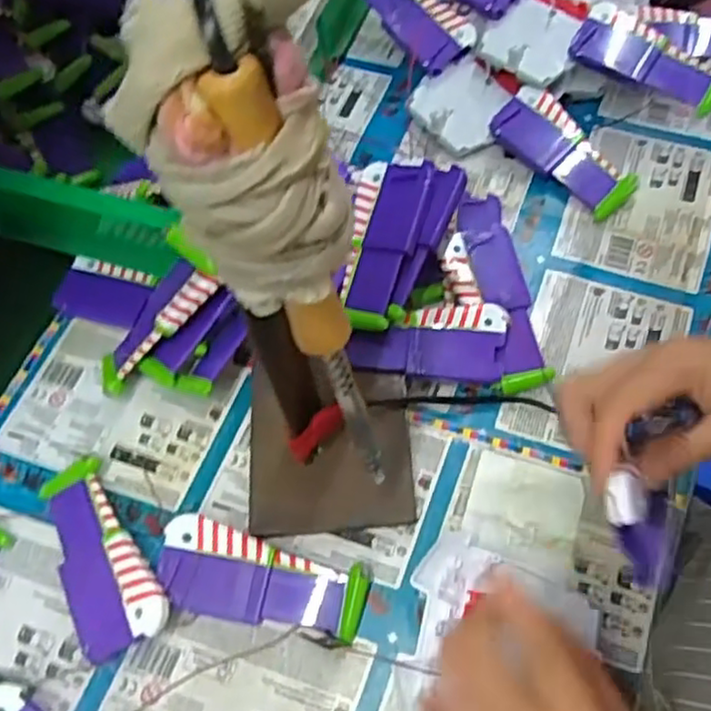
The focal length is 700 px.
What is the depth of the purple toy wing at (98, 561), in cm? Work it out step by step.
Edges: (50, 481), (133, 642)
Actual span: about 10.8 cm
Span in the image = sqrt((133 - 50)^2 + (642 - 481)^2) = 181 px
Depth = focal length * actual span / span in the image = 700 * 10.8 / 181 = 41.8 cm
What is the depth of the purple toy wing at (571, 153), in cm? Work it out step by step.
Edges: (507, 100), (618, 210)
Actual span: about 12.1 cm
Span in the image = sqrt((618 - 507)^2 + (210 - 100)^2) = 156 px
Depth = focal length * actual span / span in the image = 700 * 12.1 / 156 = 54.3 cm
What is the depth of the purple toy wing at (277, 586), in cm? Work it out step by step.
Edges: (160, 553), (362, 616)
Actual span: about 12.5 cm
Span in the image = sqrt((362 - 160)^2 + (616 - 553)^2) = 212 px
Depth = focal length * actual span / span in the image = 700 * 12.5 / 212 = 41.3 cm
